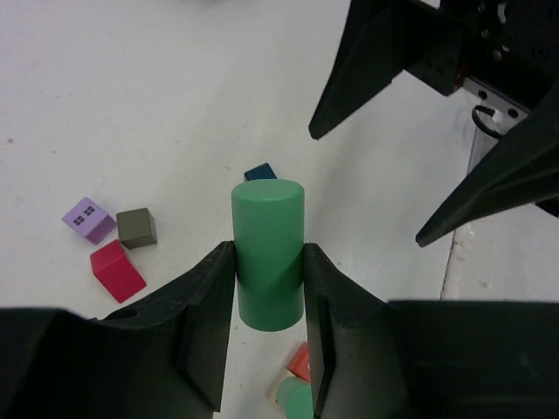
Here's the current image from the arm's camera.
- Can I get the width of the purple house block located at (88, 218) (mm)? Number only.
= 39
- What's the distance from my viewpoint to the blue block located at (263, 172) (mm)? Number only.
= 369
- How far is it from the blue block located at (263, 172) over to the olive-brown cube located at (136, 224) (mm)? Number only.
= 138
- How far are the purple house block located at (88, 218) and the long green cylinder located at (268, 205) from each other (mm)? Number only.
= 255
